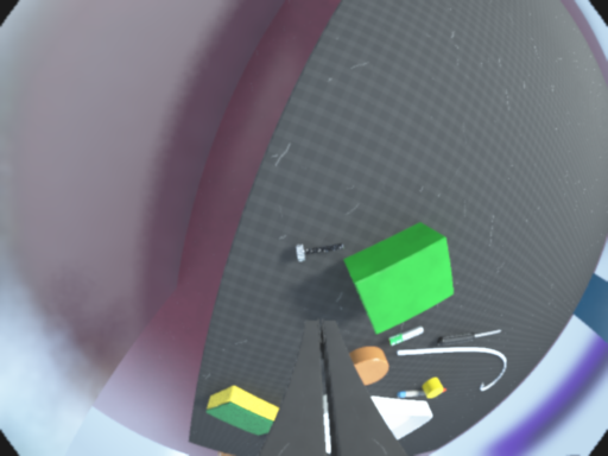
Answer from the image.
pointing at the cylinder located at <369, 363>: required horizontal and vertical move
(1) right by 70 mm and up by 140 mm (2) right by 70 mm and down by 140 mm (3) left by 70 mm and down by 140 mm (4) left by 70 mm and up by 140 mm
(2)
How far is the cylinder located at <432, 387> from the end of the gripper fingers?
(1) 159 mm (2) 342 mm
(2)
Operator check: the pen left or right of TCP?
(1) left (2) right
(2)
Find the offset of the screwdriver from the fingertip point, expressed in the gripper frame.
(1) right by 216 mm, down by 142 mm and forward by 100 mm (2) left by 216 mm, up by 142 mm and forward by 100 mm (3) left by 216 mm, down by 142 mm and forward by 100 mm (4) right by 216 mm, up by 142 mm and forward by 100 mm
(1)
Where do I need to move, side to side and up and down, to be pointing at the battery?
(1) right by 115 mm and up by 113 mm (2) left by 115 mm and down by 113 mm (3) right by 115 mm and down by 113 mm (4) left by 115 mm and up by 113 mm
(3)
